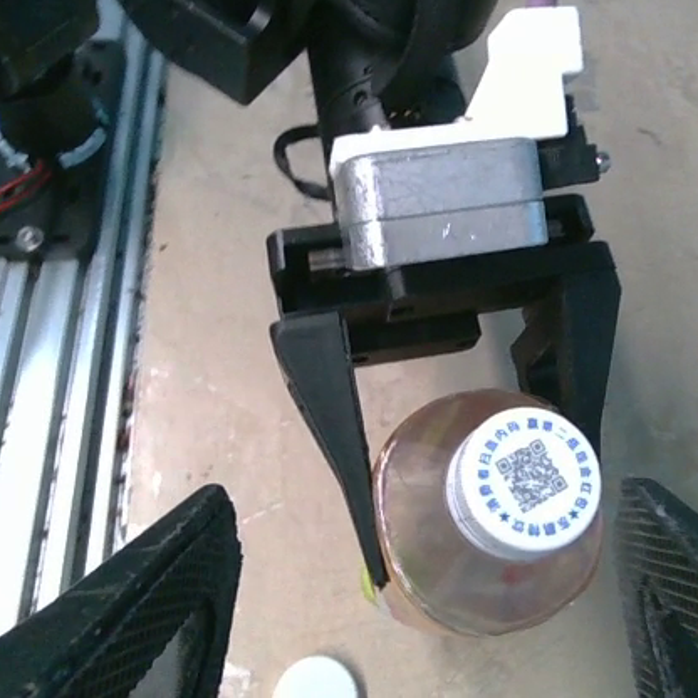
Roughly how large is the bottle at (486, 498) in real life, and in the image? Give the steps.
Physical size ≈ 6.2 cm
Endpoints: (483, 389), (491, 634)
Apparent size = sqrt((491 - 483)^2 + (634 - 389)^2) = 245 px
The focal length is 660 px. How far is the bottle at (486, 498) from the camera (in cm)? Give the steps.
Depth = focal length * physical size / apparent size = 660 * 6.2 / 245 = 16.7 cm
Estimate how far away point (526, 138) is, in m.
0.14
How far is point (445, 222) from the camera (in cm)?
13.2
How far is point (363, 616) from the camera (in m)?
0.32
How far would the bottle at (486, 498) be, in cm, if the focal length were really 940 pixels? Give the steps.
Depth = focal length * physical size / apparent size = 940 * 6.2 / 245 = 23.8 cm
